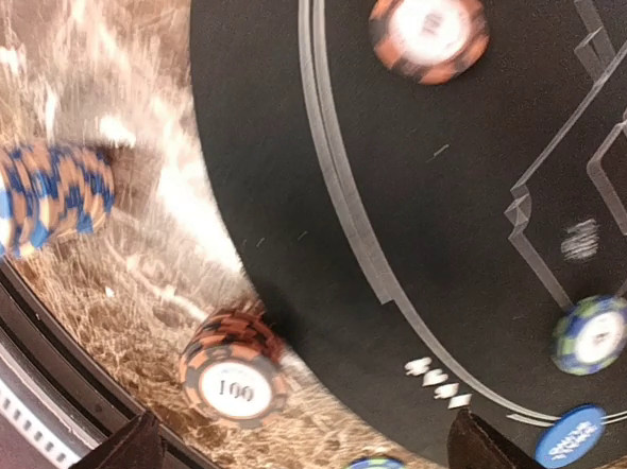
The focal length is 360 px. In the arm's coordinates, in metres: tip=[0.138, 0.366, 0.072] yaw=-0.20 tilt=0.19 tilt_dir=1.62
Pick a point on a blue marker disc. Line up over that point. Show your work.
Blue marker disc: pixel (575, 434)
Going straight down, the gripper lands at: (312, 342)
Offset right in the picture ≈ 0.156 m
Offset up in the picture ≈ -0.067 m
Picture right, in the arm's axes = (cos(yaw), sin(yaw)) = (cos(-0.20), sin(-0.20)) = (0.980, -0.199)
Picture up, in the arm's axes = (-sin(yaw), cos(yaw)) = (0.199, 0.980)
Move = offset right × picture right + offset up × picture up = 0.156 × (0.980, -0.199) + (-0.067) × (0.199, 0.980) = (0.140, -0.097) m
Goal = tip + move = (0.138, 0.366) + (0.140, -0.097) = (0.278, 0.269) m
Length of the move = √(0.140² + (-0.097)²) = 0.170 m
Lined up before moving (within 0.02 m)? 0.170 ≥ 0.02, so no
